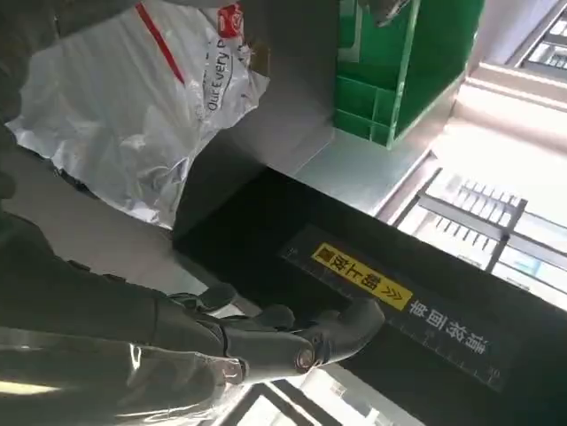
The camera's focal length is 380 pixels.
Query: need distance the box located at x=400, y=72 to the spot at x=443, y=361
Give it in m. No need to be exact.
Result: approx. 0.31 m
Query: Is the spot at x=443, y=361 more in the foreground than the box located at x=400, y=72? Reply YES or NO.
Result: YES
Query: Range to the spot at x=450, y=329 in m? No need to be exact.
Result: approx. 0.29 m
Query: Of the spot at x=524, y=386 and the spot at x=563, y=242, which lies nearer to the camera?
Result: the spot at x=524, y=386
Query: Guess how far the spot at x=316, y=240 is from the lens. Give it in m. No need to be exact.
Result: approx. 0.35 m
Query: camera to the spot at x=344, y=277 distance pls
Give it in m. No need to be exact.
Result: approx. 0.33 m
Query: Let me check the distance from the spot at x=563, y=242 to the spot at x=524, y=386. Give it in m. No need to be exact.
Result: approx. 3.88 m
